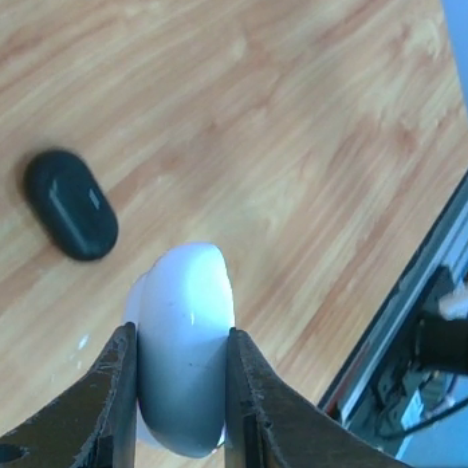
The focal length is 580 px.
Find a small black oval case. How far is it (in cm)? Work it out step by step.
Pixel: (74, 212)
Edges: (38, 153), (102, 256)
Apparent span = √((102 − 38)² + (256 − 153)²) = 121 px
Real span ≈ 6.5 cm
Distance from the camera = focal length × real span ÷ apparent span = 580 × 6.5 ÷ 121 = 31.2 cm
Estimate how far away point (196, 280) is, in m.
0.138
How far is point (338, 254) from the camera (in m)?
0.528
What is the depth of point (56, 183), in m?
0.301
